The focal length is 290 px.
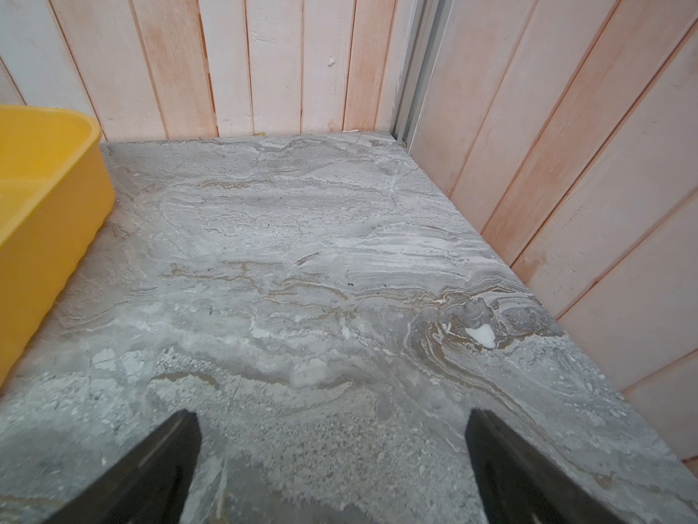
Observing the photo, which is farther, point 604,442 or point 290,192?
point 290,192

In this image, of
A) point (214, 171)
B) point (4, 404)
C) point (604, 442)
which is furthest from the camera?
point (214, 171)

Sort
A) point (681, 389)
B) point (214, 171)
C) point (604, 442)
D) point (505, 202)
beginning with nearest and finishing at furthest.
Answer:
point (604, 442)
point (681, 389)
point (214, 171)
point (505, 202)

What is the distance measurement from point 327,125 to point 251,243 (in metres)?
0.27

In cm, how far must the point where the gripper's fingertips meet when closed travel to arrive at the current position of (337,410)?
8.8

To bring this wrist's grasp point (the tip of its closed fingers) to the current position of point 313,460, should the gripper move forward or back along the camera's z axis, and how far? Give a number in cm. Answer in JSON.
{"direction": "forward", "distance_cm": 6.2}

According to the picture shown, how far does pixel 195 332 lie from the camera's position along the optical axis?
0.19 metres

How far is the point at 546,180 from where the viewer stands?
30.0cm

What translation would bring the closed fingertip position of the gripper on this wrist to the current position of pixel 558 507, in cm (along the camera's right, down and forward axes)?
(4.6, -0.4, -3.5)

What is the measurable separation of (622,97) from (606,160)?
0.04m

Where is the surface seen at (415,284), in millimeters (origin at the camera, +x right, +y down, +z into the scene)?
(56, 17, 255)

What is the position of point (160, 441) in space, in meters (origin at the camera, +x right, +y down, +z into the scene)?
(-0.050, 0.044, 0.076)

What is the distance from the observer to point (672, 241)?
0.22 metres

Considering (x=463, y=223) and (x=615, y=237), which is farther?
(x=463, y=223)

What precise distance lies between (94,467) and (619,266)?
0.38 metres

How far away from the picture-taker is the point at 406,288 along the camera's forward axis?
25.0 cm

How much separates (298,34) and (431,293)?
343 mm

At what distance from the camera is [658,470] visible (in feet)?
0.60

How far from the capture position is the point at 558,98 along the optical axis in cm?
28.0

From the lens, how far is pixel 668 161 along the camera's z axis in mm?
220

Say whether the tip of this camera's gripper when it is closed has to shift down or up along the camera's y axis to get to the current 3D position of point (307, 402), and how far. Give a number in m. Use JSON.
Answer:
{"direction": "down", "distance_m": 0.029}

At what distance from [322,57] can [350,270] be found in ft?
0.99

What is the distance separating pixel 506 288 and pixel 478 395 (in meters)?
0.11

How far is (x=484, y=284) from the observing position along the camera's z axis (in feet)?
0.88

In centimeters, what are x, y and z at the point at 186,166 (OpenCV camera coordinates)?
(-18.4, -10.1, 32.0)

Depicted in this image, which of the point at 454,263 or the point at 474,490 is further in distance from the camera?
the point at 454,263

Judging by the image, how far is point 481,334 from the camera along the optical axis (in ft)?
0.76
